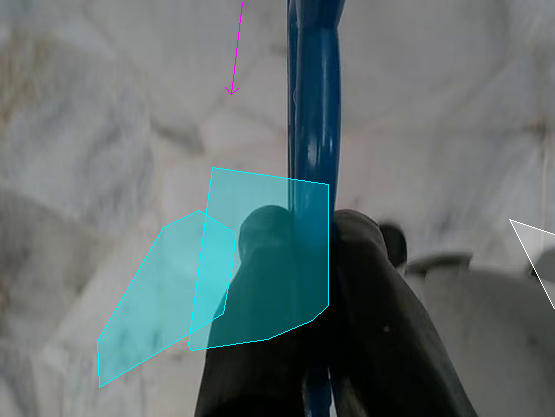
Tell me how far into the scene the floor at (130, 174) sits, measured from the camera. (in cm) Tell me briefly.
Measured from the camera, the floor at (130, 174) is 65.0 cm away.
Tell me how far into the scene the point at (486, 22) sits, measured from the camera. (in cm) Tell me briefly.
The point at (486, 22) sits 57.2 cm from the camera.
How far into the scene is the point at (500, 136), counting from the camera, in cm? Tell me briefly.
From the lens, the point at (500, 136) is about 58.7 cm away.
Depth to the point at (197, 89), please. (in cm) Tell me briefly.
The camera is separated from the point at (197, 89) by 62.4 cm.
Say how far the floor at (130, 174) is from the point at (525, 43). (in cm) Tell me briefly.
Straight-line distance, the floor at (130, 174) to the point at (525, 43): 71.0 cm.
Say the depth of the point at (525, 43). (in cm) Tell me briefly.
In camera coordinates, the point at (525, 43) has a depth of 57.1 cm.
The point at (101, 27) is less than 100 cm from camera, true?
Yep.
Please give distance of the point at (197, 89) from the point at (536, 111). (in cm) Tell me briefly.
Measured in 3D, the distance from the point at (197, 89) to the point at (536, 111) is 57.4 cm.
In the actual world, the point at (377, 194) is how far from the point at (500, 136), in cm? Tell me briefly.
Between the point at (377, 194) and the point at (500, 136), the distance is 22.2 cm.
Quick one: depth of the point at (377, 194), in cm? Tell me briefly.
The camera is separated from the point at (377, 194) by 60.8 cm.
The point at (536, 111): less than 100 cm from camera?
Yep.
